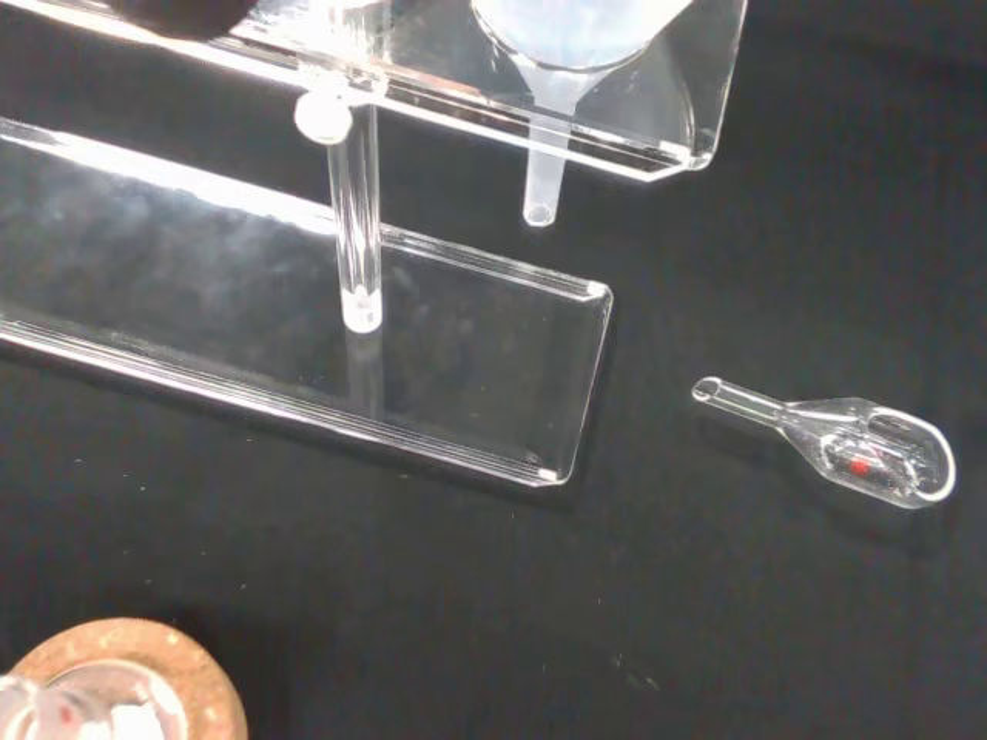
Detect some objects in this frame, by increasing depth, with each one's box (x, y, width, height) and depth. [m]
- clear glass tube: [327, 105, 57, 228]; 0.293 m
- round cork ring: [11, 618, 237, 122]; 0.297 m
- clear glass tube: [692, 378, 264, 131]; 0.384 m
- clear acrylic rack: [0, 0, 746, 487]; 0.393 m

